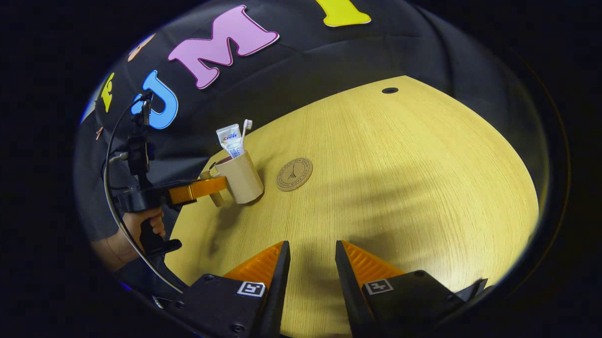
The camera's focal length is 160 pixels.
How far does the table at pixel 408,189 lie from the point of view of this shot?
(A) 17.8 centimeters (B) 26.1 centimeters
(A)
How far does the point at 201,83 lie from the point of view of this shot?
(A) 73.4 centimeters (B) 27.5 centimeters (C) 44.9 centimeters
(C)
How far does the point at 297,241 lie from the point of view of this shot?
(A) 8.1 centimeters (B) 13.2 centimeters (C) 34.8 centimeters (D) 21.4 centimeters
(D)
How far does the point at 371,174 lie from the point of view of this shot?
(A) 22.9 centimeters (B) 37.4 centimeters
(A)
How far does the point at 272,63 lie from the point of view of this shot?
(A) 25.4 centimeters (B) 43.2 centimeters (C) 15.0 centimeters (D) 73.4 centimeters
(B)
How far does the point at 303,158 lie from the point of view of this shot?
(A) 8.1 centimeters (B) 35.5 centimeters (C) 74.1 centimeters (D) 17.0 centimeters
(B)
